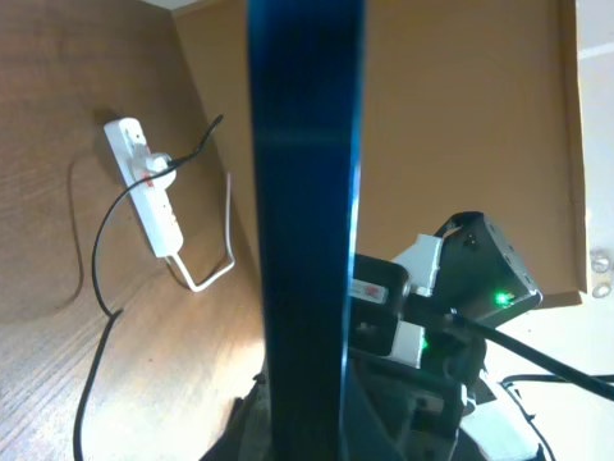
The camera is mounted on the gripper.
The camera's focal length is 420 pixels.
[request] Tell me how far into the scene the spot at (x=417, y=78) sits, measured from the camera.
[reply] 86.3 cm
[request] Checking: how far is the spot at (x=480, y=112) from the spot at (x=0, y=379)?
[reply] 89.7 cm
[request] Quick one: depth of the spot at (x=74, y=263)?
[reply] 47.2 cm
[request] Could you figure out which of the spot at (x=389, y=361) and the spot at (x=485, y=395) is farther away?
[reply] the spot at (x=485, y=395)
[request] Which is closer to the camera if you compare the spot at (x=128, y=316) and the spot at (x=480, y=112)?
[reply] the spot at (x=128, y=316)
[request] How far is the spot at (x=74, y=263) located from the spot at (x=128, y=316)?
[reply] 10.9 cm
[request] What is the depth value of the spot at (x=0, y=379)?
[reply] 35.9 cm
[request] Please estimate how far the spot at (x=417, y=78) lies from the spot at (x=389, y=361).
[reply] 78.9 cm
